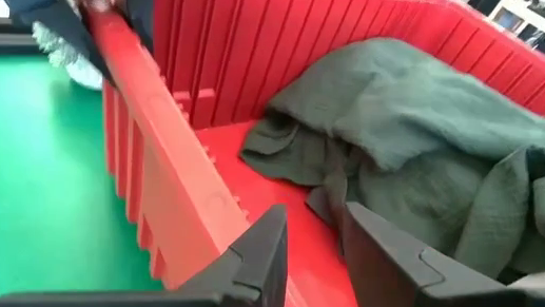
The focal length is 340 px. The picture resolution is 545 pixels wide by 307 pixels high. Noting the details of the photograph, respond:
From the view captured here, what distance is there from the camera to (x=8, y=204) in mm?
335

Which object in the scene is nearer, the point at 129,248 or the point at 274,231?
the point at 274,231

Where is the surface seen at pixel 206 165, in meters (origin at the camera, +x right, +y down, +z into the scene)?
(-0.029, 0.005, 0.150)

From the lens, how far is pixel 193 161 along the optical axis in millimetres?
149

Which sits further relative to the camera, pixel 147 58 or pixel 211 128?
pixel 211 128

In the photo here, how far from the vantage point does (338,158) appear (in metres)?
0.378

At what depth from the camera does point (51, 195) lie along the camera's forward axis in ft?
1.162

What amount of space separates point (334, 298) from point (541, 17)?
2.712 meters

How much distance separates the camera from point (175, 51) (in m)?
0.333

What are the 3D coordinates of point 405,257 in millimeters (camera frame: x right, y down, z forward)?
(27, 21, 67)

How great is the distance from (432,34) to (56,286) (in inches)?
21.95

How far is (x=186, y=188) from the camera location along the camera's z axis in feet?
0.452

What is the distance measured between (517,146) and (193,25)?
1.028 feet

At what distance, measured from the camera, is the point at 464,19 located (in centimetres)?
46.7

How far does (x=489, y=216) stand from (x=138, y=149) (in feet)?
0.915

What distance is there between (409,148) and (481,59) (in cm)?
23.5

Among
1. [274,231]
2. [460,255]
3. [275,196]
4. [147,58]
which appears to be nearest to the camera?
[274,231]

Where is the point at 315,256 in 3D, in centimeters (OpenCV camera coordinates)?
(4.6, 11.1, 36.1)

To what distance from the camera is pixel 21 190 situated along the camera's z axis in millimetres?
349

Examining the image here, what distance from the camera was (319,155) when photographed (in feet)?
1.345

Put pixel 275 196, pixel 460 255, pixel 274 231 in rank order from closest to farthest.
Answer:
1. pixel 274 231
2. pixel 460 255
3. pixel 275 196

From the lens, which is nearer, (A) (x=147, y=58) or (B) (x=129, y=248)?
(A) (x=147, y=58)

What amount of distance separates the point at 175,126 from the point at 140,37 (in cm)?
9.3
